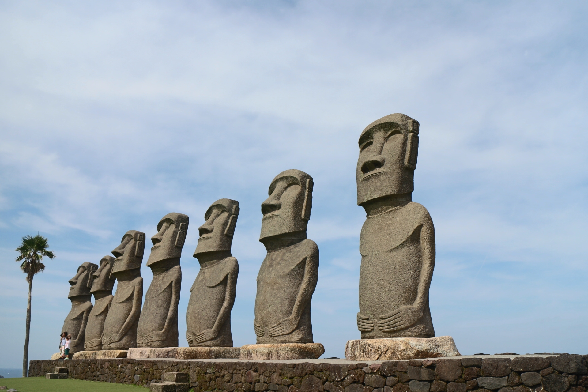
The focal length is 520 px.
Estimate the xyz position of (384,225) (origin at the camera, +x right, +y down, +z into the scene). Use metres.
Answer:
(1.44, 0.47, 8.23)

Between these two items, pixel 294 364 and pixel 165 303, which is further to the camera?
pixel 165 303

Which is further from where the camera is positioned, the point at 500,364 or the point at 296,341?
the point at 296,341

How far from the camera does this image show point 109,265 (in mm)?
17547

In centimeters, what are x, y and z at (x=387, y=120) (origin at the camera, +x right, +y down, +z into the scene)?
(157, -126, 866)

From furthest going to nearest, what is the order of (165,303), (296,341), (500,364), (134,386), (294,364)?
(165,303), (134,386), (296,341), (294,364), (500,364)

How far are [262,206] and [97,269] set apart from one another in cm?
1085

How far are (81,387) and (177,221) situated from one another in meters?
4.64

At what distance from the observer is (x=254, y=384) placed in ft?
26.7

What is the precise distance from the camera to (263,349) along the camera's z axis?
918 cm

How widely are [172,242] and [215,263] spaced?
2.09m

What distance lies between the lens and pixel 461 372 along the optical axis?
5730 mm

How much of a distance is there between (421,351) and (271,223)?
4.09 m

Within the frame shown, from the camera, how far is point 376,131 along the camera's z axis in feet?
28.9

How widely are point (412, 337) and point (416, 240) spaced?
4.73ft

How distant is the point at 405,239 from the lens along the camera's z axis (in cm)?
784

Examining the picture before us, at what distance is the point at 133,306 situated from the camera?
14.8 m

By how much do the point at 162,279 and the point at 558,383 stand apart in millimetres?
10429

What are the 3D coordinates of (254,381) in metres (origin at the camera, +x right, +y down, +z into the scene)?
(-0.61, 2.91, 8.12)

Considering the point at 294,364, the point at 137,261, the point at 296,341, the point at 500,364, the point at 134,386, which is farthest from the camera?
the point at 137,261

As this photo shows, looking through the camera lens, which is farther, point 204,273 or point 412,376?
point 204,273

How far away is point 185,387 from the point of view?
9438 millimetres

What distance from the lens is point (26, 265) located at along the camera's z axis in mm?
28094
